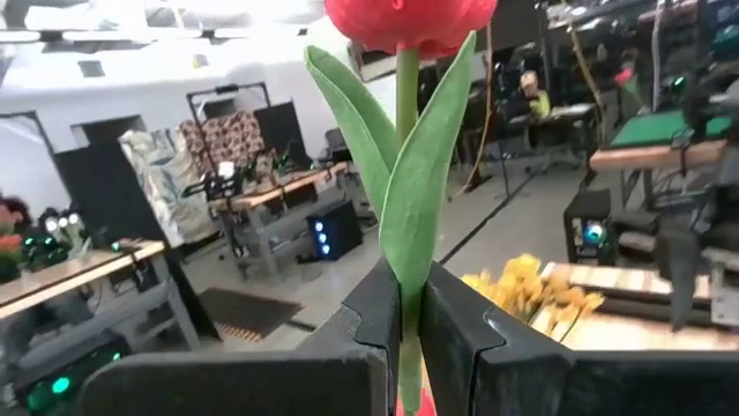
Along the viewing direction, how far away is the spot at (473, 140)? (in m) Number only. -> 4.7
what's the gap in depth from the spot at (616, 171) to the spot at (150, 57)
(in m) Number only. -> 2.8
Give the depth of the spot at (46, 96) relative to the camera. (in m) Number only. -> 3.9
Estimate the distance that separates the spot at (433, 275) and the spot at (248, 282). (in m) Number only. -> 3.9
